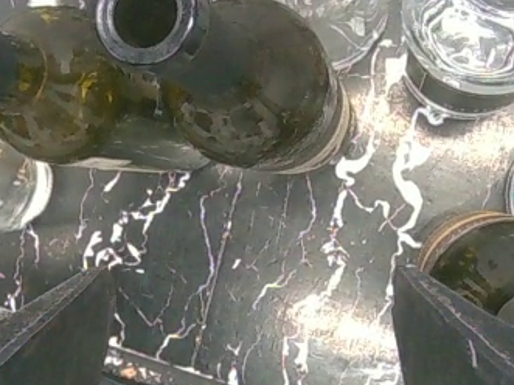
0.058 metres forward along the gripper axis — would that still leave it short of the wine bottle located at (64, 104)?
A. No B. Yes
B
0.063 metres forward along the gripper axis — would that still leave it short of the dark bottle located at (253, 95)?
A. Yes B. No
A
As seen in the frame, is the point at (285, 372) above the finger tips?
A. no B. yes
A
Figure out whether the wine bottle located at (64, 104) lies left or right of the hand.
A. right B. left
B
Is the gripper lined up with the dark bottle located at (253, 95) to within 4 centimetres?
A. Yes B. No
A
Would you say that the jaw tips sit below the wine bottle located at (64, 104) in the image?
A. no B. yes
B
